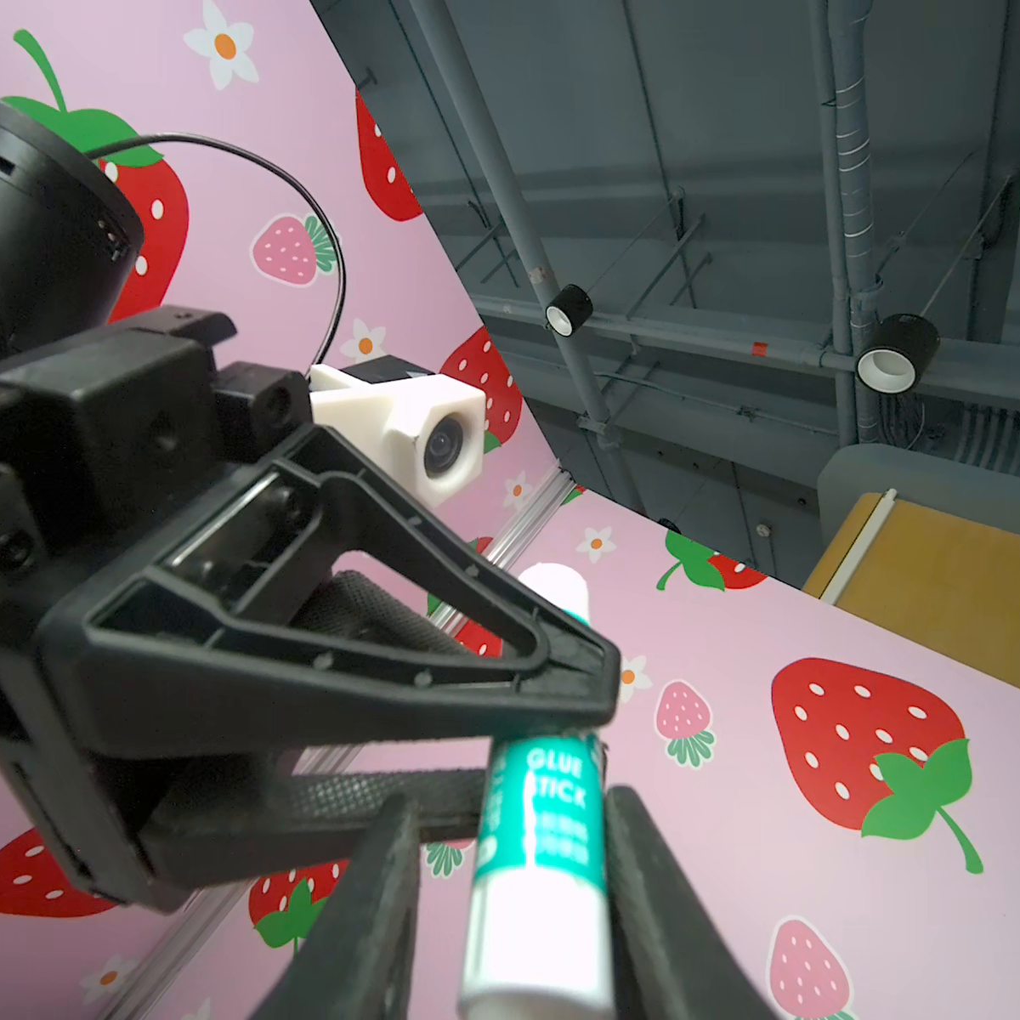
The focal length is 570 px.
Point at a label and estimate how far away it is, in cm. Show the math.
Position in the image: (541, 813)
Edges: (541, 867), (553, 737)
Apparent span = √((553 - 541)² + (867 - 737)²) = 131 px
Real span ≈ 1.7 cm
Distance = focal length · real span / apparent span = 570 · 1.7 / 131 = 7.4 cm
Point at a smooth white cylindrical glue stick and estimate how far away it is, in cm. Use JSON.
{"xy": [541, 932], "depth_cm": 6.7}
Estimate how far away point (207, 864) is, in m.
0.098
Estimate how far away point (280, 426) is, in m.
0.116
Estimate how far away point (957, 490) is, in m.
1.831
